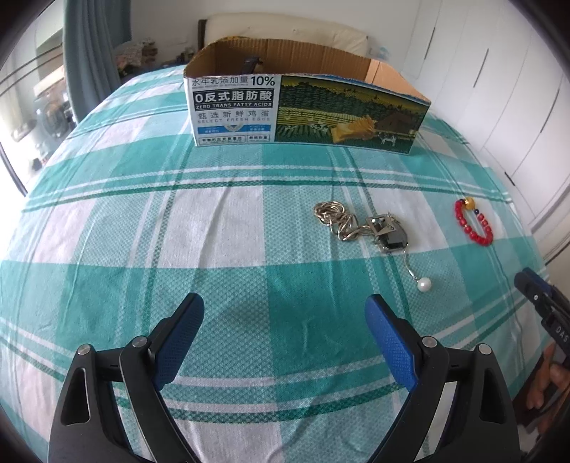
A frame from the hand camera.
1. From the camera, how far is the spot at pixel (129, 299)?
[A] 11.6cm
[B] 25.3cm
A
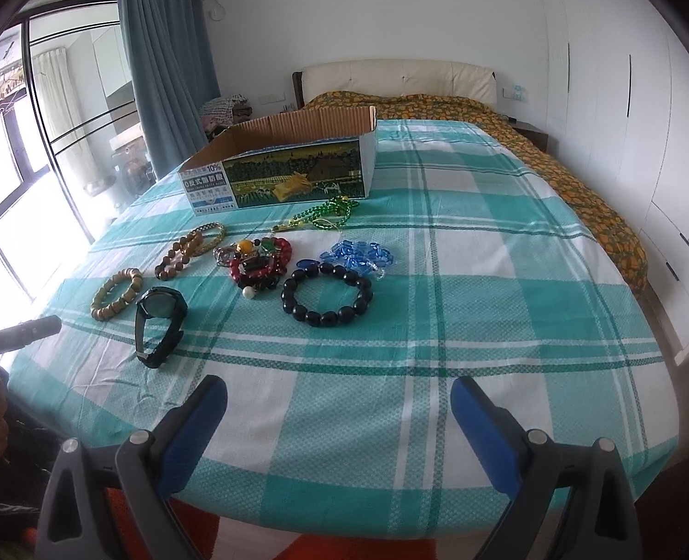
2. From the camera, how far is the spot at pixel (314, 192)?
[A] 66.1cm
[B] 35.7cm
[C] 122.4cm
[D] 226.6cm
B
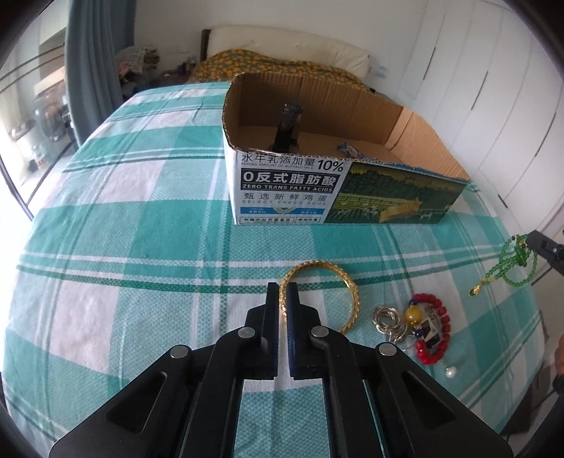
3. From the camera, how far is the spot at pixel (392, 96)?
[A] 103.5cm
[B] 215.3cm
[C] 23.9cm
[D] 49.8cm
B
